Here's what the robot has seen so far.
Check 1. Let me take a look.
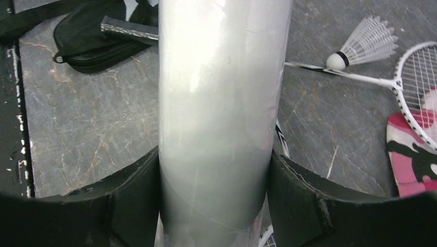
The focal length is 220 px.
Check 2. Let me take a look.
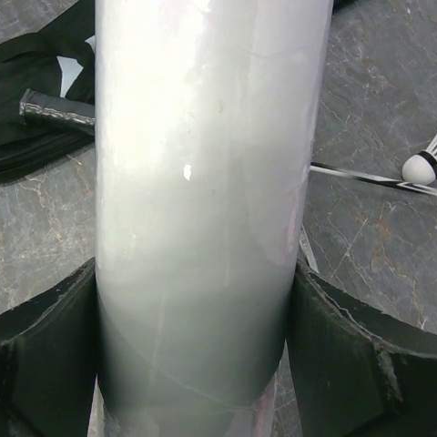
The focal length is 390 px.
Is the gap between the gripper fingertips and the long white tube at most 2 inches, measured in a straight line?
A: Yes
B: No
B
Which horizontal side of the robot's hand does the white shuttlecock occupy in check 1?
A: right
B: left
A
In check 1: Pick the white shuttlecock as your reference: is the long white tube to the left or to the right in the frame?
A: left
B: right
A
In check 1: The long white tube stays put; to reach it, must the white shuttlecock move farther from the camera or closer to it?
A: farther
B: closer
B
